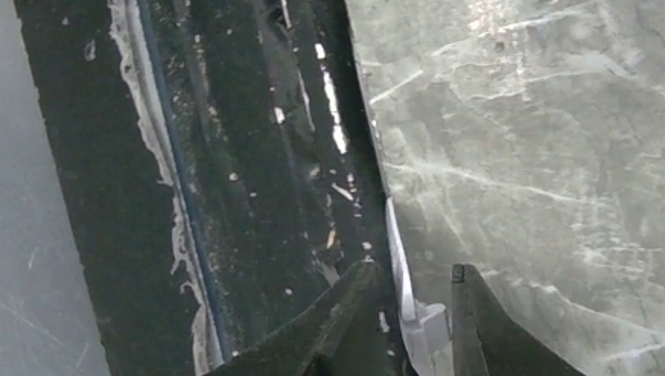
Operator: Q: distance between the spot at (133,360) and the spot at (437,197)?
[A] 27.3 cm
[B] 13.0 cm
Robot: B
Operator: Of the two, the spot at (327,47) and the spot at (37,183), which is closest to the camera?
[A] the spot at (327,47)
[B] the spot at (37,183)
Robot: A
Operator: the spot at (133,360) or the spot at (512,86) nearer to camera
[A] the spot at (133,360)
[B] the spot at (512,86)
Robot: B
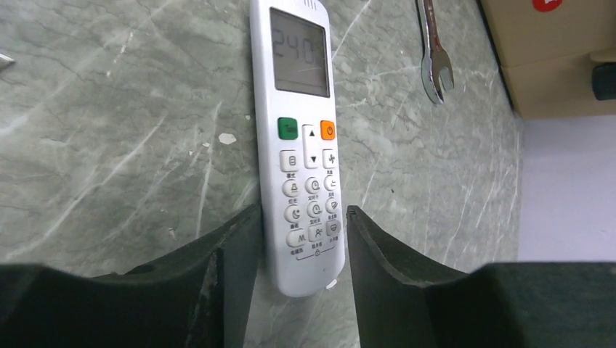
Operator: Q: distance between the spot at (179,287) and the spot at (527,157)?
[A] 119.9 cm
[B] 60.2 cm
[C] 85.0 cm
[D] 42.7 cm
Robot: B
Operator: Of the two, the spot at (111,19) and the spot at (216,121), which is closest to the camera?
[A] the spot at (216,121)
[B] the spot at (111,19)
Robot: B
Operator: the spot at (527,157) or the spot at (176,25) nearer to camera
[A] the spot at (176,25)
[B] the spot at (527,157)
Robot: A
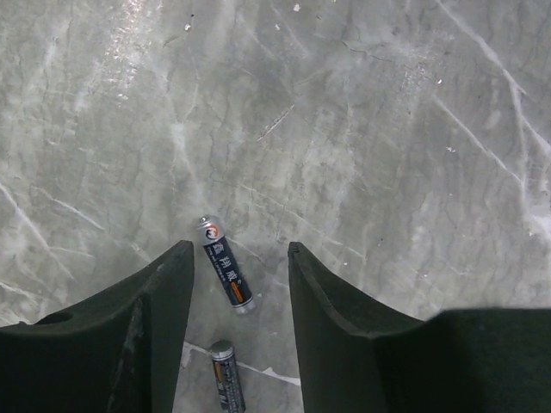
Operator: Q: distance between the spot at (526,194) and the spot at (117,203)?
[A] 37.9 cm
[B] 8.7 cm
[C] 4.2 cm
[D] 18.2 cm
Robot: D
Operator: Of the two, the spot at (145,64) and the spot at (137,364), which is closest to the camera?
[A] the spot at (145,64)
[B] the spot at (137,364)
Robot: B
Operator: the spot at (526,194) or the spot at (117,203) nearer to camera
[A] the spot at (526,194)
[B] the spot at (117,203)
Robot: B
